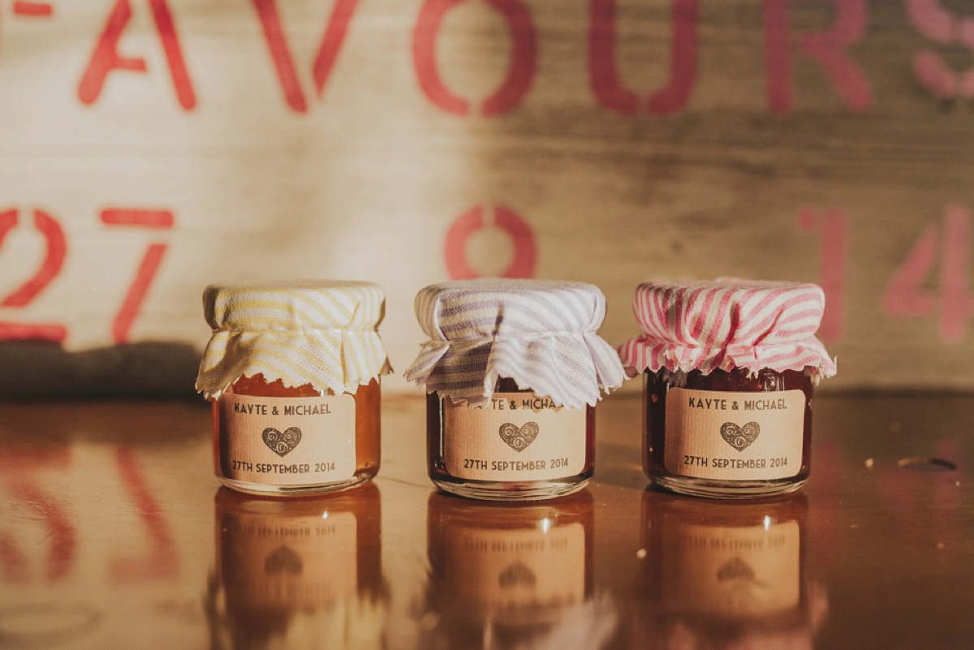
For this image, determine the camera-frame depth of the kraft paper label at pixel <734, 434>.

38.7 centimeters

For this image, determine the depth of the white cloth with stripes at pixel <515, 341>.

38.1 centimeters

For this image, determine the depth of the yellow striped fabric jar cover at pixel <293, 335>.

39.0 centimeters

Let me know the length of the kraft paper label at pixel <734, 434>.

3.6 centimeters

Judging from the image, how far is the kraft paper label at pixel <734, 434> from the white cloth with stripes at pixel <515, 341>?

6.2 centimeters

